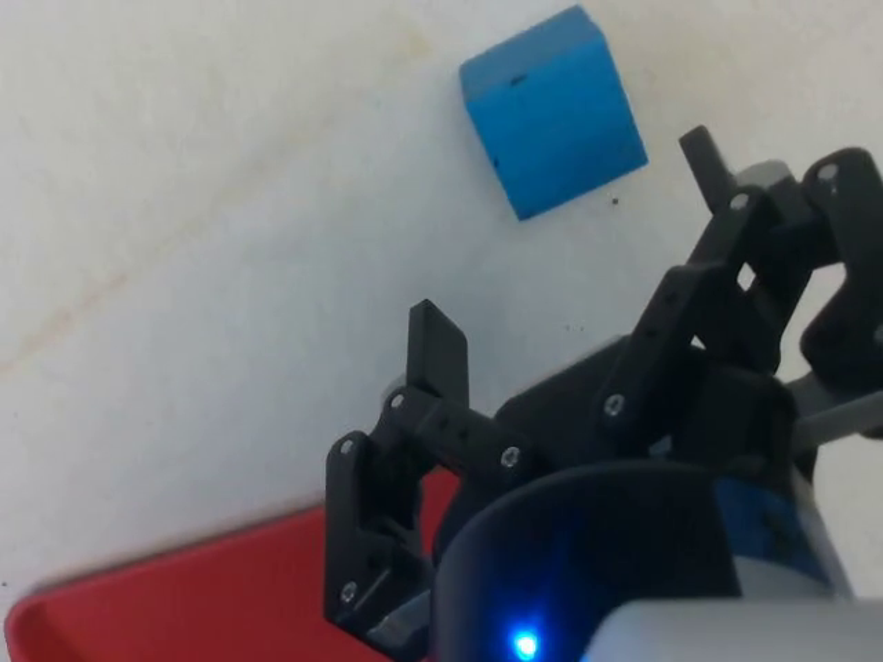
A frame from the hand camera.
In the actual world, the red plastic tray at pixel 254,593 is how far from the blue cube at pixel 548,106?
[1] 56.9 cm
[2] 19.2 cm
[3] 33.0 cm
[3] 33.0 cm
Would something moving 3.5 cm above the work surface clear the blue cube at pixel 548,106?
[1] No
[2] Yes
[1] No
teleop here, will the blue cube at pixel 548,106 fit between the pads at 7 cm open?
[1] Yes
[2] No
[1] Yes
